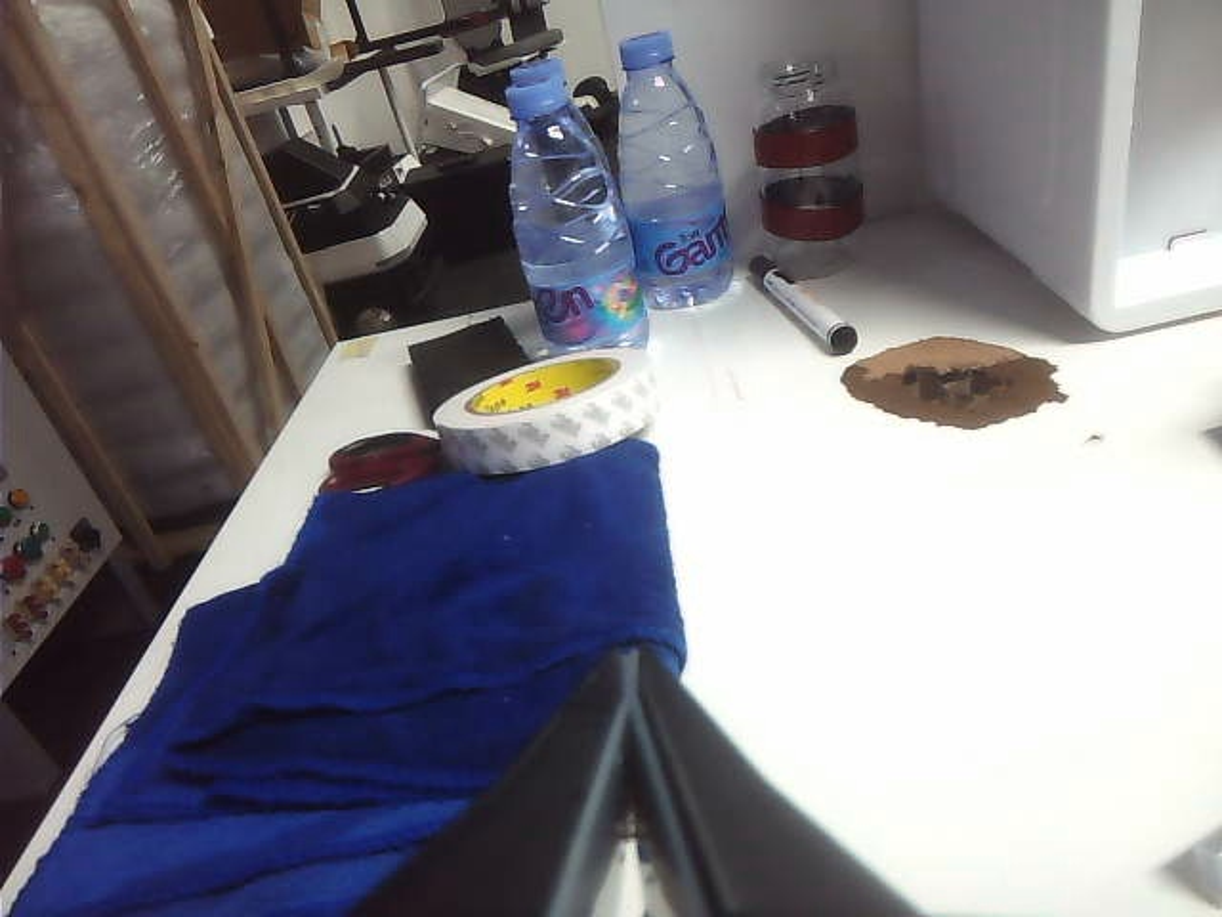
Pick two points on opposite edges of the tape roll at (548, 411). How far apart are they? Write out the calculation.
Actual span ≈ 10.9 cm
Opposite edges: (441, 445), (653, 381)
Span in pixels = √((653 - 441)² + (445 - 381)²) = 221 px
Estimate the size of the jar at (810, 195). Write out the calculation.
Actual span ≈ 13.3 cm
Opposite edges: (799, 64), (817, 276)
Span in pixels = √((817 - 799)² + (276 - 64)²) = 213 px
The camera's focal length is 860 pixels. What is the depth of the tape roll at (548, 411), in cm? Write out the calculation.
Distance from the camera = focal length · actual span / span in pixels = 860 · 10.9 / 221 = 42.4 cm
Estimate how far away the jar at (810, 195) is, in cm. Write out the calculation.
Distance from the camera = focal length · actual span / span in pixels = 860 · 13.3 / 213 = 53.7 cm
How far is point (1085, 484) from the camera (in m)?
0.33
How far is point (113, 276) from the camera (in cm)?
104.0
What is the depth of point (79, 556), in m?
1.16
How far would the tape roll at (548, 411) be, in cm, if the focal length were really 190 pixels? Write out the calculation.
Distance from the camera = focal length · actual span / span in pixels = 190 · 10.9 / 221 = 9.4 cm
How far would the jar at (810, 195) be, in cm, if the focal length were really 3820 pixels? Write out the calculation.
Distance from the camera = focal length · actual span / span in pixels = 3820 · 13.3 / 213 = 238.5 cm
